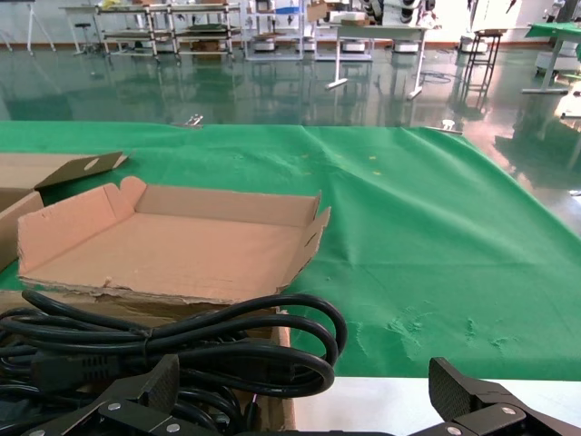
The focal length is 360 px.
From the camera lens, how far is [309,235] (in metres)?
0.355

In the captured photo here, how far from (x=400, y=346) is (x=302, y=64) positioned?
442.6 centimetres

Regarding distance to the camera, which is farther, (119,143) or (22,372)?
(119,143)

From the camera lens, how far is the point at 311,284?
0.346 metres

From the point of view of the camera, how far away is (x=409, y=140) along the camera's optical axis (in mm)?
653

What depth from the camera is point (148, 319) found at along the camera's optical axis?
0.287 m

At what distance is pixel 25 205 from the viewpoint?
1.278 feet

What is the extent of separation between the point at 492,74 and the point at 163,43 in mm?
4172

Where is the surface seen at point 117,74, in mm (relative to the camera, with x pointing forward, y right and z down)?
(4132, -2049, -1706)

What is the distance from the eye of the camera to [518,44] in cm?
444.7

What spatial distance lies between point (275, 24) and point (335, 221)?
491.3 cm

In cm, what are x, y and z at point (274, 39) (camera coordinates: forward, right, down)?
(465.0, -23.3, -236.7)

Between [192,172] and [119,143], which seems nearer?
[192,172]

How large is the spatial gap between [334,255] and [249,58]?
4.708 metres

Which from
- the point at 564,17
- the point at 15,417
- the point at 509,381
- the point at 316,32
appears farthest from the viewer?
the point at 316,32

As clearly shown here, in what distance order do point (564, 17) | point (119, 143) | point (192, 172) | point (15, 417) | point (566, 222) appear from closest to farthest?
point (15, 417) < point (566, 222) < point (192, 172) < point (119, 143) < point (564, 17)

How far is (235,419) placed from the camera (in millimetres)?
197

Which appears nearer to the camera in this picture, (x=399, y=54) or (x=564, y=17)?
(x=564, y=17)

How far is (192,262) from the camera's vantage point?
0.340 meters

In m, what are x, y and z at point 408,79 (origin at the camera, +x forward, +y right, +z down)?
(3.574, 1.169, -1.415)

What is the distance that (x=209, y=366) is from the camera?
19.6 cm

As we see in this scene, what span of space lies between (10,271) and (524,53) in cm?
548.0

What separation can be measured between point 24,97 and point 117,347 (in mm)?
4196
